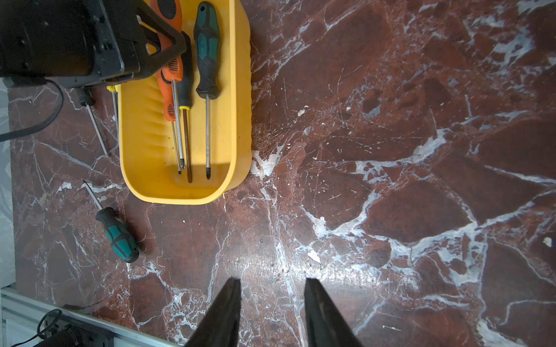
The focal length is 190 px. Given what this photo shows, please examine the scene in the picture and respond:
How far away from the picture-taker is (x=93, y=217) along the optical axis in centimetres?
36.7

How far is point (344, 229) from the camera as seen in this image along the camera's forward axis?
0.724 ft

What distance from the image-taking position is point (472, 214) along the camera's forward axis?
183mm

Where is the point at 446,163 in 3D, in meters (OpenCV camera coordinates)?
(0.170, -0.010, 0.189)

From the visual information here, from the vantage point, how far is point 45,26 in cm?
12.2

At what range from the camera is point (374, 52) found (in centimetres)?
20.8

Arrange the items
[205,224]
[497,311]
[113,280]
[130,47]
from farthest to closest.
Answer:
[113,280] → [205,224] → [497,311] → [130,47]

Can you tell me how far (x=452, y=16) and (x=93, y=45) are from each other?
31.1cm

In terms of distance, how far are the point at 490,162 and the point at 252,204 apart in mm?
244

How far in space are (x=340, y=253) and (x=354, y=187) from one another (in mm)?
72

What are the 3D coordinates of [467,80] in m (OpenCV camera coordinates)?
(0.184, -0.082, 0.183)

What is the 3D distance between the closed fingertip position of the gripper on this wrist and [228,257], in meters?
0.194

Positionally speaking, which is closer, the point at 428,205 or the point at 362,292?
the point at 428,205

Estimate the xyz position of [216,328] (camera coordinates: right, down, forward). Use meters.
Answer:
(-0.018, 0.047, 0.064)

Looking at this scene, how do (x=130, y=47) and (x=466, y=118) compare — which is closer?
(x=130, y=47)

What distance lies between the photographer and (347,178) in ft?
0.717

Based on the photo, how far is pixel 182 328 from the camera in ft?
0.986

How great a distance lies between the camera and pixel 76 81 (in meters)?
0.171

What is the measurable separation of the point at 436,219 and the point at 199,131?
0.974 ft

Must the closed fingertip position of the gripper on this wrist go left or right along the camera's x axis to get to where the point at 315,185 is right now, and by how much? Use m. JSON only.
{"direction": "right", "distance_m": 0.052}

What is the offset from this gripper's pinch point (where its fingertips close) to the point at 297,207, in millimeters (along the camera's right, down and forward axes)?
(31, -13, 143)

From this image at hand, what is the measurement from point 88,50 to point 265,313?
30.4 cm

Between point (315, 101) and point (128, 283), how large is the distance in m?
0.409

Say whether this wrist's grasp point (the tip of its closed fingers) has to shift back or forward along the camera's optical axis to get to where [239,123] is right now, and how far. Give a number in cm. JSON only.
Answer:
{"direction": "forward", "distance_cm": 10.3}

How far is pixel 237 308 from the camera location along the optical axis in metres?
0.086

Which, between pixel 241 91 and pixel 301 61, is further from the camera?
pixel 301 61

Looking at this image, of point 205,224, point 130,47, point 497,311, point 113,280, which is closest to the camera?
point 130,47
